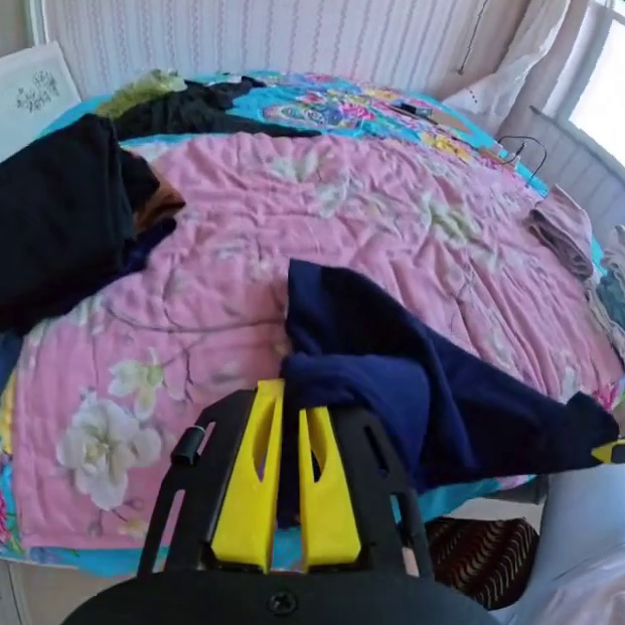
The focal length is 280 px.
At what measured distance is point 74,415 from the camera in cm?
23.7

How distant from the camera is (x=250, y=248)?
42.3 cm

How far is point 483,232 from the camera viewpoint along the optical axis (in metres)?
0.597

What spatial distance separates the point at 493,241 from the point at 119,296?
742mm

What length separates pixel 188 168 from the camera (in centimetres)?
54.5

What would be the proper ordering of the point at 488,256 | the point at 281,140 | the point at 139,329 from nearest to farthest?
1. the point at 139,329
2. the point at 488,256
3. the point at 281,140

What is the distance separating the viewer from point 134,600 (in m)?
0.028

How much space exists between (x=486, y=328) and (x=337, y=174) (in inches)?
16.99

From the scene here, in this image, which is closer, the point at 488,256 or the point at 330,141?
the point at 488,256

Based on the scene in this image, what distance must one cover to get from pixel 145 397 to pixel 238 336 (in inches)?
5.07

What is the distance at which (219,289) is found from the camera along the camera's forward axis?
1.200 feet

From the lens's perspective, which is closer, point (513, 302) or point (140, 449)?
point (140, 449)

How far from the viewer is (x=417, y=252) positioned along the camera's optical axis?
0.509 m

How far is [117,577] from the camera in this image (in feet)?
0.635

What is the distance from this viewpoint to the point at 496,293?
47.5 centimetres

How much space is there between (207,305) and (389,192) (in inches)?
18.77

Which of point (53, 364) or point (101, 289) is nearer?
point (53, 364)

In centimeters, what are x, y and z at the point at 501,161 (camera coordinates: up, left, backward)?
(72.9, -84.4, -105.5)

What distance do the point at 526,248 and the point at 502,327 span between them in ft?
1.192

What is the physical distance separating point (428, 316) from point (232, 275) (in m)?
0.283

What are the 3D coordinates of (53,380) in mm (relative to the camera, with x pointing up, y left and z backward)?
(-65, 321, -253)

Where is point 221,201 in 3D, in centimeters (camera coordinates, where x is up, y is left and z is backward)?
(20.4, 15.6, -48.2)

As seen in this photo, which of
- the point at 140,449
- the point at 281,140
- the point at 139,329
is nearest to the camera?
the point at 140,449
